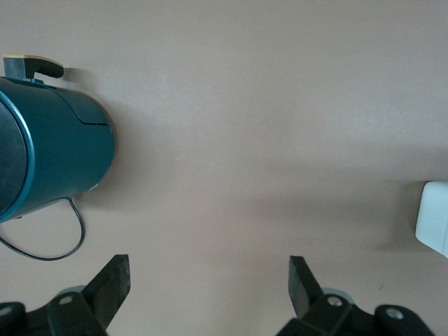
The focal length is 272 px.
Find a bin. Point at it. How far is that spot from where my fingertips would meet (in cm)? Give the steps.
Where the fingertips would meet: pixel (209, 273), depth ≈ 16.4 cm
Bin: pixel (435, 216), depth ≈ 55.7 cm
Forward = object depth − fingertip depth = 55.7 − 16.4 = 39.3 cm
Right of the fingertips ≈ 44.4 cm
Down from the fingertips ≈ 3.2 cm
Straight-line distance = √(forward² + right² + down²) = √(39.3² + 44.4² + 3.2²) = 59.4 cm
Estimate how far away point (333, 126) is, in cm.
59.2
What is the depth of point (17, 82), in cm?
41.0
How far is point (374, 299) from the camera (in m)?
0.65
